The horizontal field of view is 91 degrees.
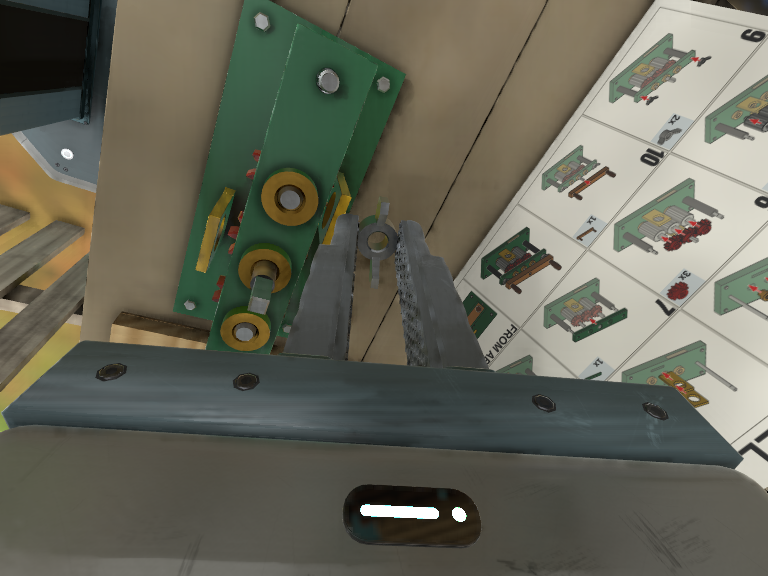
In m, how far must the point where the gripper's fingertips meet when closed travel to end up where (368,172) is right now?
0.188

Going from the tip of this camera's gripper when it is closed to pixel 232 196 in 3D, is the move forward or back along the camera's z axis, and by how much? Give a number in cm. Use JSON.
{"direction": "forward", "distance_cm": 11.7}

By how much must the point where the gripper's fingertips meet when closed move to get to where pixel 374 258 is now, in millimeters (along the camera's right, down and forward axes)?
(-2, 11, -1)

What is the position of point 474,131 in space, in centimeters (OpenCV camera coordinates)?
(8.9, -15.4, 37.1)

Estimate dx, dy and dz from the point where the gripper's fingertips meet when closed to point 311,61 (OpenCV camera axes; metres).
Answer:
(-0.034, -0.089, -0.013)

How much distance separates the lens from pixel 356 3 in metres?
0.303

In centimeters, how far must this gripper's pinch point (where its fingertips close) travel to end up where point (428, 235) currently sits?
22.1

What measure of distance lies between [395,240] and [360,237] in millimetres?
19

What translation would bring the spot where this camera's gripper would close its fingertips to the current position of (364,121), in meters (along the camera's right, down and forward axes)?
(-0.013, -0.117, 0.121)

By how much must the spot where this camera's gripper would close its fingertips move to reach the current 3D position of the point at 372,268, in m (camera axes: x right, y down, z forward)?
(-0.003, 0.017, -0.002)

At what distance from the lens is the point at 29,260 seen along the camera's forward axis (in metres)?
0.902

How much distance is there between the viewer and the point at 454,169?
38.7 cm

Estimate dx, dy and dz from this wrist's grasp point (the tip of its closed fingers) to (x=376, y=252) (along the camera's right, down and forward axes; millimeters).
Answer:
(0, 8, -2)

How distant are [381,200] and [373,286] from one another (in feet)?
0.154

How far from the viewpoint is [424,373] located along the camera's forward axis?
0.079m

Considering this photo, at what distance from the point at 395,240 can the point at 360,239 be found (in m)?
0.019

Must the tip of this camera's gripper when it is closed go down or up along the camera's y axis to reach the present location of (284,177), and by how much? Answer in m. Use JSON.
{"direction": "up", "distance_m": 0.035}

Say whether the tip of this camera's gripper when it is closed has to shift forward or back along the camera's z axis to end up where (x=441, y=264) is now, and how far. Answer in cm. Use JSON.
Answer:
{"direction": "back", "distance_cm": 5.1}

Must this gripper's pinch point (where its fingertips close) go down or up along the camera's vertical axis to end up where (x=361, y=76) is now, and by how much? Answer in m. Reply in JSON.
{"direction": "up", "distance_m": 0.086}

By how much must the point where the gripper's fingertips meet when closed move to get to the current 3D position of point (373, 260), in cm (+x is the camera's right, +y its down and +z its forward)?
(-0.2, 1.2, -0.1)
